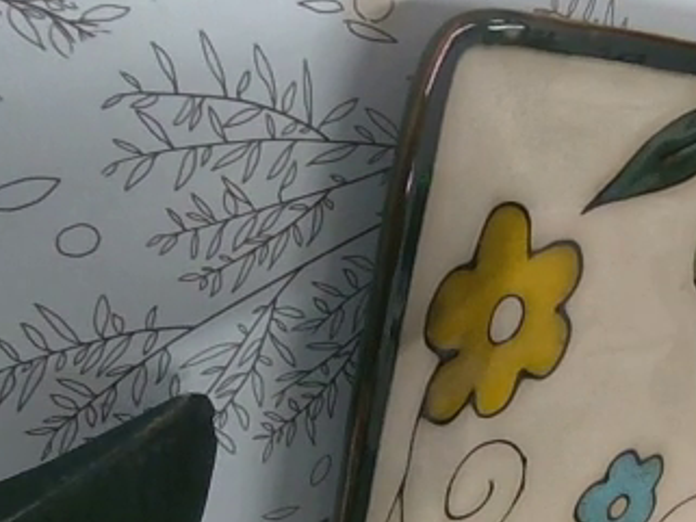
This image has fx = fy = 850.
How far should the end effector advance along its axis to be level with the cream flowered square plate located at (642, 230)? approx. 5.5 centimeters
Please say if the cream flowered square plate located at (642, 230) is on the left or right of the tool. right
